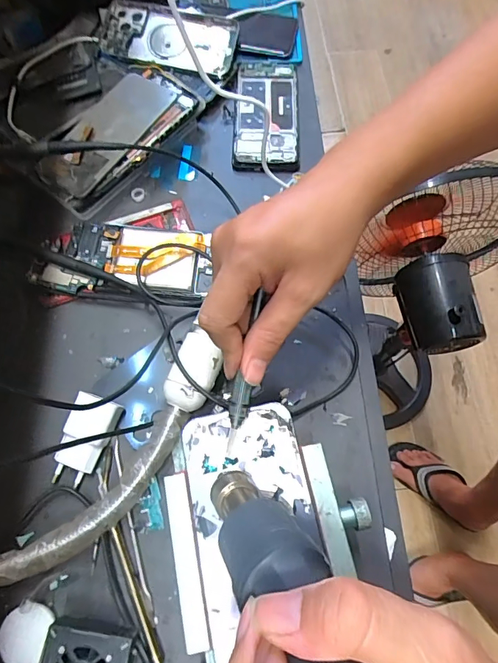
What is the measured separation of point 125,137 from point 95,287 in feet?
0.537

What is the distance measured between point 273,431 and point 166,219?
253 millimetres

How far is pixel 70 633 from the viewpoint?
28.3cm

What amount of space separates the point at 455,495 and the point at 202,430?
0.917m

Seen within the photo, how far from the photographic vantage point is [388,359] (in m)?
1.075

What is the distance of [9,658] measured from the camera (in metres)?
0.293

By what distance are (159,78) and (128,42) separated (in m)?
0.107

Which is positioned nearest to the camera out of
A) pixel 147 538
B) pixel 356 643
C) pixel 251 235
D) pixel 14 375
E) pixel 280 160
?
pixel 356 643

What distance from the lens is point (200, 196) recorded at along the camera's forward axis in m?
0.450

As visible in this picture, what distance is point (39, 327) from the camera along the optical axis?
0.391 meters

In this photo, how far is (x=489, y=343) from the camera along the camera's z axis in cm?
119.8

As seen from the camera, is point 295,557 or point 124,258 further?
point 124,258

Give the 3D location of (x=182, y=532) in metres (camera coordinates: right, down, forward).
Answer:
(-0.042, 0.127, 0.271)

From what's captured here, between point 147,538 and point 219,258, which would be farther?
point 147,538

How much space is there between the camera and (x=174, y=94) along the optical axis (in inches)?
17.77

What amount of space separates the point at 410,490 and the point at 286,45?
969 millimetres

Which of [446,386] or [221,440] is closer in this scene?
[221,440]

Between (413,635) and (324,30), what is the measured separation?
199.9cm

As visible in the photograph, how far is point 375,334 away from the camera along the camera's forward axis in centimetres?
118.5

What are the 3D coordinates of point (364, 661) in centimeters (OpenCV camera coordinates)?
(3.5, 10.1, 13.1)

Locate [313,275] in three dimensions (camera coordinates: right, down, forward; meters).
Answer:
(0.038, -0.033, 0.255)

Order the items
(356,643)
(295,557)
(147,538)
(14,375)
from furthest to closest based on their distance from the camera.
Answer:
(14,375) → (147,538) → (295,557) → (356,643)

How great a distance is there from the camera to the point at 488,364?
1.179 meters
